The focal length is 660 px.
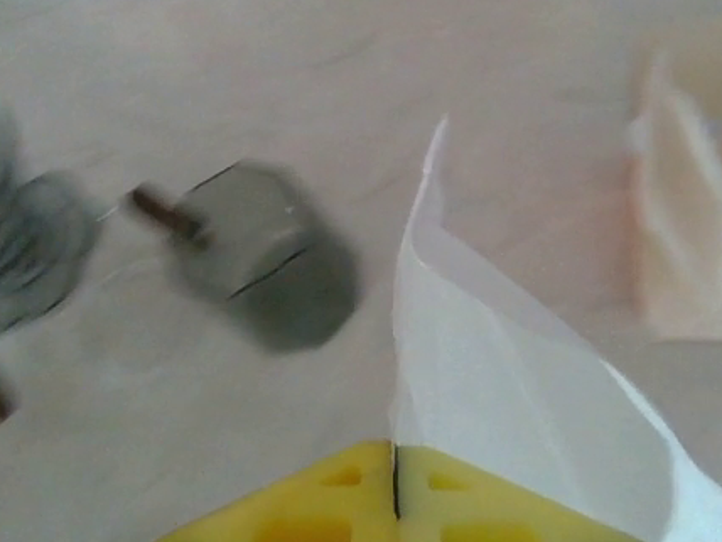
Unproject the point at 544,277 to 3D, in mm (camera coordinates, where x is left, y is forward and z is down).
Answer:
(-112, 401, 4)

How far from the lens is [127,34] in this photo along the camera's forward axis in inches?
24.31

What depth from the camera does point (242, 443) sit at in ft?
1.373

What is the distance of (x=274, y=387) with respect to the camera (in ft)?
1.402

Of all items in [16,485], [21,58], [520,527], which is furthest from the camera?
[21,58]

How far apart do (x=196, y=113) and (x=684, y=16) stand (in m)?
0.380

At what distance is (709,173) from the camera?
0.302 meters

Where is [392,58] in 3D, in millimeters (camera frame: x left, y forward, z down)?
(-25, 508, -166)

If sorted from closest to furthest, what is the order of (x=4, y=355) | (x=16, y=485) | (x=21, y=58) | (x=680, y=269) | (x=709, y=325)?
(x=680, y=269) → (x=709, y=325) → (x=16, y=485) → (x=4, y=355) → (x=21, y=58)

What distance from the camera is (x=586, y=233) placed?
1.323ft

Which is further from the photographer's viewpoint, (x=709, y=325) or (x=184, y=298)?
(x=184, y=298)

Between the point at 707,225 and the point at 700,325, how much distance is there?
2.83 inches

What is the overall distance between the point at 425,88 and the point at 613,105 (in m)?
0.134

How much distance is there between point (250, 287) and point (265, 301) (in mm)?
11

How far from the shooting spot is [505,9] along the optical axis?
493mm

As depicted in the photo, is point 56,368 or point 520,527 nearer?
point 520,527

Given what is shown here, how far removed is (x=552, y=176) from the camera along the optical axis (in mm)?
426

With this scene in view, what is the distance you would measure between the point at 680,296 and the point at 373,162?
0.224m

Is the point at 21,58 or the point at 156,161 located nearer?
the point at 156,161

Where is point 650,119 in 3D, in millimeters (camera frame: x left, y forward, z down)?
(-140, 311, -73)

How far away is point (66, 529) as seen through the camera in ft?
1.418

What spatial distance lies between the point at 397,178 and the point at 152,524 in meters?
0.270

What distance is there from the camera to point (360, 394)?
408mm
